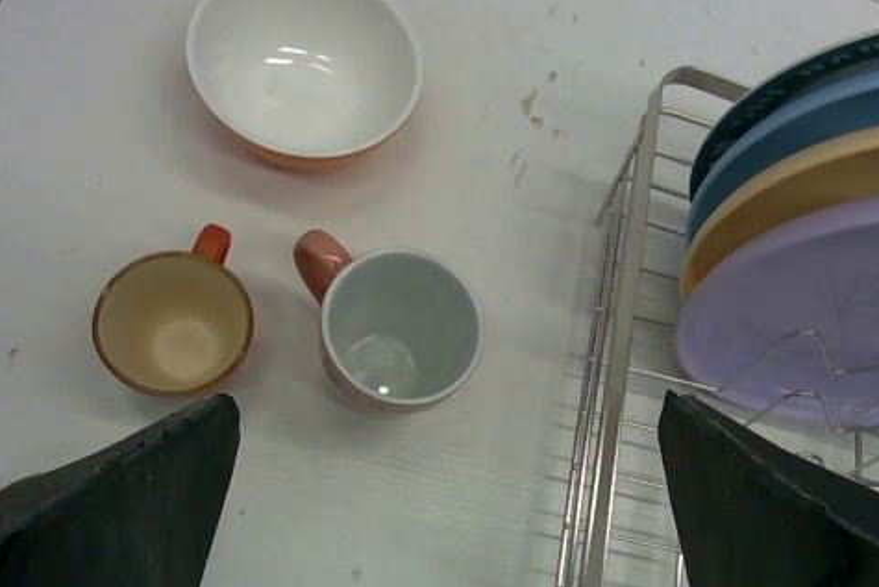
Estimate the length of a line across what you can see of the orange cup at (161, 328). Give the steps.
Actual span: about 6.4 cm
Edges: (98, 355), (247, 294)
Span in pixels = sqrt((247 - 98)^2 + (355 - 294)^2) = 161 px
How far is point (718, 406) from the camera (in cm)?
42.7
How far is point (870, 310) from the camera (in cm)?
34.5
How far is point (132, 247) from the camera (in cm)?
36.4
